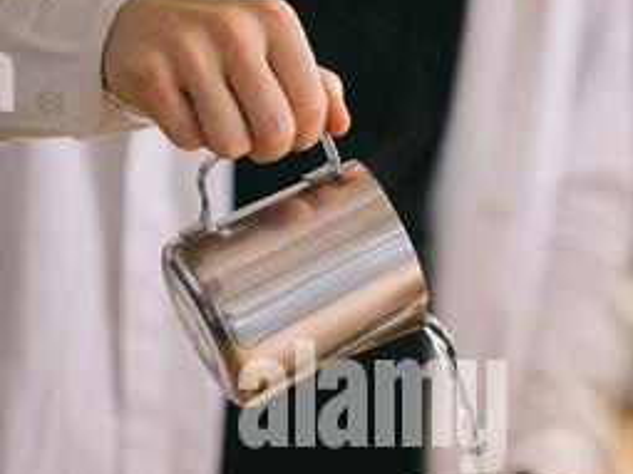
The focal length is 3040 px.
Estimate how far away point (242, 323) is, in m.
1.250
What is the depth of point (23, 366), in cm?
169.5
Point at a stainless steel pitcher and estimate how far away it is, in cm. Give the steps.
Pixel: (294, 279)
Edge pixels: (184, 326), (405, 232)
Span in the image = √((405 - 184)² + (326 - 232)²) = 240 px
Real span ≈ 10.0 cm
Distance = focal length × real span / span in the image = 3040 × 10.0 / 240 = 126.7 cm
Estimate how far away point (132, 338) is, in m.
1.707
